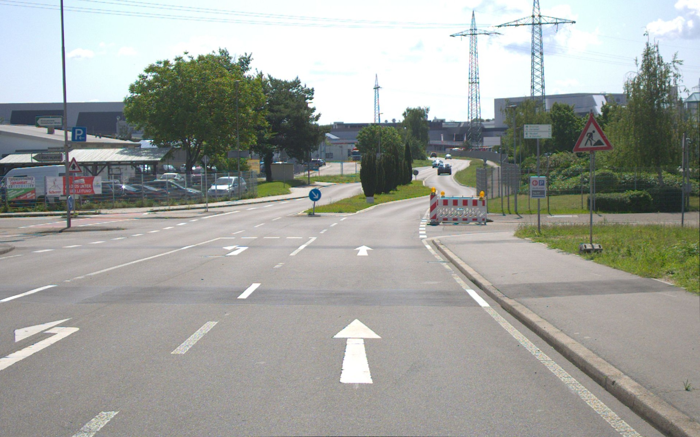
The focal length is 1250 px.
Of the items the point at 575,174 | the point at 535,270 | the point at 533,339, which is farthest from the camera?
the point at 575,174

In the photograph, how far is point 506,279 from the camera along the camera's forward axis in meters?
20.5

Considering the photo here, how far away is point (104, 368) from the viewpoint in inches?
426

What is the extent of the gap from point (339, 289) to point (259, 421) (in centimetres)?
1107

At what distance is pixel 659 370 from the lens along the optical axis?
33.1 ft

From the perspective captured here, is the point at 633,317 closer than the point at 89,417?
No

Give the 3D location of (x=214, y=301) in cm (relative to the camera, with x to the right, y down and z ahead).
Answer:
(-182, 119, 1709)

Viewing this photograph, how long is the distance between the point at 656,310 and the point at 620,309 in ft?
1.44

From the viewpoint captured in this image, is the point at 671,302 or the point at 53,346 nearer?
the point at 53,346

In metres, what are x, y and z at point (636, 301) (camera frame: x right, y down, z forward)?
(3.68, 1.11, 15.92)

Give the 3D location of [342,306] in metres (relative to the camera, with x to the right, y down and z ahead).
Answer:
(-0.07, 1.24, 16.86)

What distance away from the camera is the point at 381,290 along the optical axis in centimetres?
1917

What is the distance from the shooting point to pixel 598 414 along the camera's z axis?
28.8 feet

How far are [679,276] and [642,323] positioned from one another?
6.48 metres

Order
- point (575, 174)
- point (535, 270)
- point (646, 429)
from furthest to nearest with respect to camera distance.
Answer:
point (575, 174) → point (535, 270) → point (646, 429)

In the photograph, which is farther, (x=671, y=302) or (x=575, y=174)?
(x=575, y=174)

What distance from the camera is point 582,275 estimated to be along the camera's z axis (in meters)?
20.6

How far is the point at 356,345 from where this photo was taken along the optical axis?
1249cm

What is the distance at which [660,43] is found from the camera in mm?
63040

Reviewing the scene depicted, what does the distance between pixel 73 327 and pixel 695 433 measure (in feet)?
27.1

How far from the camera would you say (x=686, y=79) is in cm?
6205

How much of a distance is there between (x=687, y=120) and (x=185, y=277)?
4425 centimetres

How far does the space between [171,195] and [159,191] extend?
122 cm
